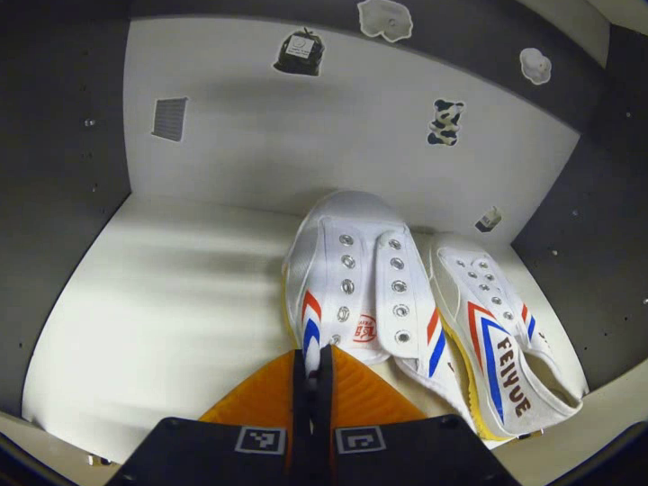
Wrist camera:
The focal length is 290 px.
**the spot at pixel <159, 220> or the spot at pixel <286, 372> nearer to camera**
spot at pixel <286, 372>

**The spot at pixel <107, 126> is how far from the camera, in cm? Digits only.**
17.8

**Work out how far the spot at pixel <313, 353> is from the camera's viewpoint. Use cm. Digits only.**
13.4

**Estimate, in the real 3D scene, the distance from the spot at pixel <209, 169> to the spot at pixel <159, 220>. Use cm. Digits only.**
7.9

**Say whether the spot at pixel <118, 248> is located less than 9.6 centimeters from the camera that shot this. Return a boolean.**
False

